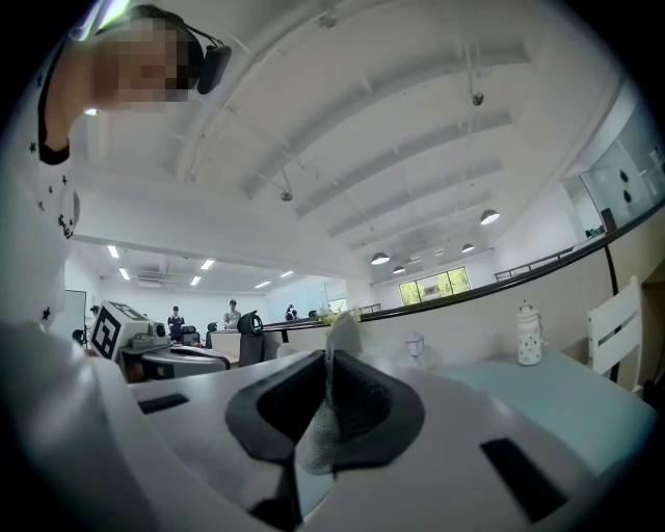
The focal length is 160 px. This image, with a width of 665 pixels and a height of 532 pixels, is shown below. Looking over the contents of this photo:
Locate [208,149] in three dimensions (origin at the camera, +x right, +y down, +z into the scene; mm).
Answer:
(-1719, -1691, 1486)

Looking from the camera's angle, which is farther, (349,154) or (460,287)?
(460,287)

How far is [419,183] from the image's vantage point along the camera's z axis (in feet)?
11.251

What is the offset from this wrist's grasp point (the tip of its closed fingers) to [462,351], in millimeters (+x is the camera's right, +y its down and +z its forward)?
(493, 247, 340)

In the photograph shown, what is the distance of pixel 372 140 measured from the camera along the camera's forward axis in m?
2.323

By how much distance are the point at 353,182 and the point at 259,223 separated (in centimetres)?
218.7

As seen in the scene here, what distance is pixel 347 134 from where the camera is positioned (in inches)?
84.49

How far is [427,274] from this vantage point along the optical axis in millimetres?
5096

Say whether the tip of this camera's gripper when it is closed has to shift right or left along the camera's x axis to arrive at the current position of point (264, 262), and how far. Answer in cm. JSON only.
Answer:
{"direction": "left", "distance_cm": 131.9}

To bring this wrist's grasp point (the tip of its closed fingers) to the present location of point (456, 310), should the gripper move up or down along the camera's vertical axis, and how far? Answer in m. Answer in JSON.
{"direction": "down", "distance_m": 0.092}

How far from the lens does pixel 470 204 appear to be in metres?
3.777

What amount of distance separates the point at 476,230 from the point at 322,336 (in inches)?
259.50

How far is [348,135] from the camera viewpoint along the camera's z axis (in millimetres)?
2170

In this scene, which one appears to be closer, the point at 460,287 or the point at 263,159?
the point at 263,159

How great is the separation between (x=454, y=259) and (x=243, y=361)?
20.971 feet

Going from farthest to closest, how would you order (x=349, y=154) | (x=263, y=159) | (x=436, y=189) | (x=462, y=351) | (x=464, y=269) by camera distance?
1. (x=464, y=269)
2. (x=436, y=189)
3. (x=349, y=154)
4. (x=263, y=159)
5. (x=462, y=351)

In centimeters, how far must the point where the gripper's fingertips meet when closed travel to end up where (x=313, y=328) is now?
79.6

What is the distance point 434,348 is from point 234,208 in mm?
3339

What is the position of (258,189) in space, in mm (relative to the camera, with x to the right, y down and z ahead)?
(-1420, -1557, 2619)

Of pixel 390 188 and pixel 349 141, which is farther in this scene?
pixel 390 188

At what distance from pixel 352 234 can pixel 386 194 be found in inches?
67.37

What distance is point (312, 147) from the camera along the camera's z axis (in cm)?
222.0

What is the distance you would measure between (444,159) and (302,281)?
5.393m

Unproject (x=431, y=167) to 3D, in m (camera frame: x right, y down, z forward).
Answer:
(2.311, -2.425, 2.912)

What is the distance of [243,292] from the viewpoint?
16.943 ft

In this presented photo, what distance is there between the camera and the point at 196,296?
4.165 metres

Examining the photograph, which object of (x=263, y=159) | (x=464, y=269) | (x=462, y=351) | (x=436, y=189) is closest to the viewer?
(x=462, y=351)
